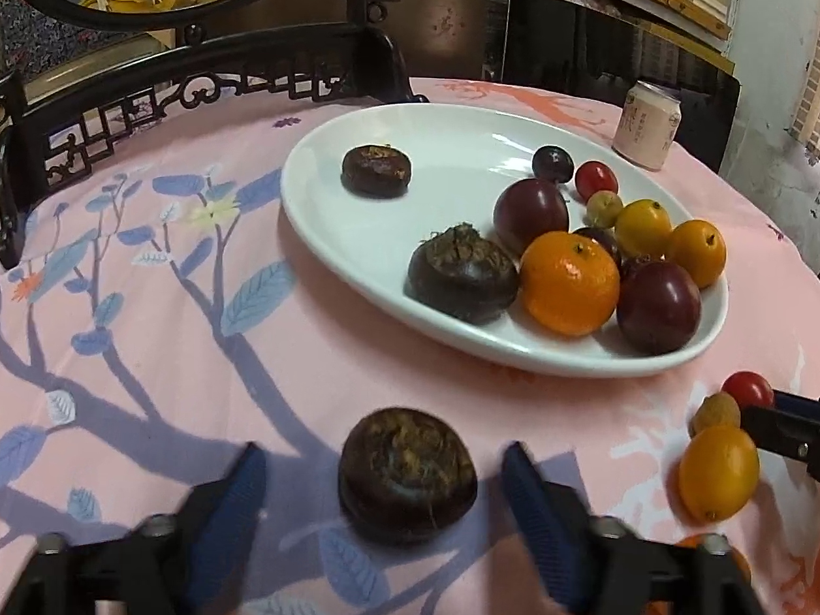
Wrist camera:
<question>How far away from the viewer does the orange at (568, 276) sit?</question>
<answer>0.138 m</answer>
<question>Give me the depth of the white oval plate at (467, 153).</question>
<answer>0.266 m</answer>
<question>For my lab report, what is the width of the dark brown fruit at (405, 468)?</question>
<answer>0.039 m</answer>
<question>Say the depth of the dark brown fruit at (405, 468).</question>
<answer>0.101 m</answer>
